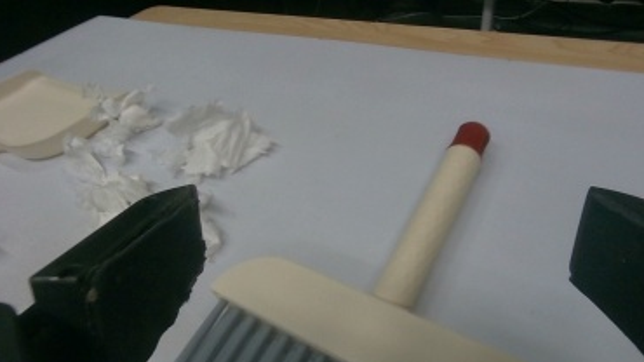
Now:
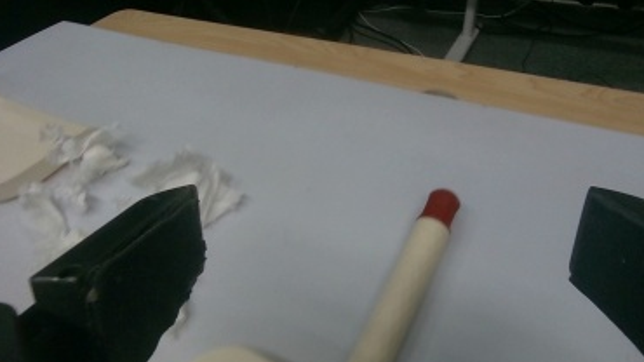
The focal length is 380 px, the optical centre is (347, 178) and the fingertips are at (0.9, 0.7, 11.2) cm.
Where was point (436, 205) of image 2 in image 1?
[466, 135]
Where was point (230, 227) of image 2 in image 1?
[262, 170]
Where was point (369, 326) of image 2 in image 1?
[405, 240]
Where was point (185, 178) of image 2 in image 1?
[217, 125]
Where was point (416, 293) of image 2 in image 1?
[451, 207]
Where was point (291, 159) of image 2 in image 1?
[319, 111]
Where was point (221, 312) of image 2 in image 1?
[255, 239]
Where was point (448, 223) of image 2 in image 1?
[479, 150]
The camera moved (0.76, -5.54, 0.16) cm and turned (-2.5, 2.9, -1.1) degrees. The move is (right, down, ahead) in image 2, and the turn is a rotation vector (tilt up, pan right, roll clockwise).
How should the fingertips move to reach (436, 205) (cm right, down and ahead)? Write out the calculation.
Match in image 1: (466, 135)
Lens distortion: small
Corrected for the turn = (466, 135) rotated by (2.5, -2.9, 1.1) degrees = (447, 121)
Parallax in y = 121 − 205 = -84 px
Pixels from centre = 121 − 178 = -57 px
Depth = (focal length × move down − pixels from centre × move ahead) ÷ parallax = (380 × (-5.54) − (-57) × 0.16) ÷ (-84) = (-2105.2 − (-9.12)) ÷ (-84) = -2096.08 ÷ (-84) = 25.0 cm
Right of the camera = (x − centre x) × depth ÷ focal length = (436 − 347) × 25.0 ÷ 380 = 5.9 cm
Down from the camera = (y − centre y) × depth ÷ focal length = (205 − 178) × 25.0 ÷ 380 = 1.8 cm
Offset = (right, down, depth) − fingertips = (5.9, 1.8, 25.0) − (0.9, 0.7, 11.2) = (5.0, 1.1, 13.8) cm
Would the fingertips close on that exact spot? no
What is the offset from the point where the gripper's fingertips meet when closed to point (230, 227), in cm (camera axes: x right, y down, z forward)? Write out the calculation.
Match in image 1: (262, 170)
Lens distortion: small
Corrected for the turn = (262, 170) rotated by (2.5, -2.9, 1.1) degrees = (242, 151)
Parallax in y = 151 − 227 = -76 px
Pixels from centre = 151 − 178 = -27 px
Depth = (focal length × move down − pixels from centre × move ahead) ÷ parallax = (380 × (-5.54) − (-27) × 0.16) ÷ (-76) = (-2105.2 − (-4.32)) ÷ (-76) = -2100.88 ÷ (-76) = 27.6 cm
Right of the camera = (x − centre x) × depth ÷ focal length = (230 − 347) × 27.6 ÷ 380 = -8.5 cm
Down from the camera = (y − centre y) × depth ÷ focal length = (227 − 178) × 27.6 ÷ 380 = 3.6 cm
Offset = (right, down, depth) − fingertips = (-8.5, 3.6, 27.6) − (0.9, 0.7, 11.2) = (-9.4, 2.9, 16.4) cm
Would the fingertips close on that exact spot? no
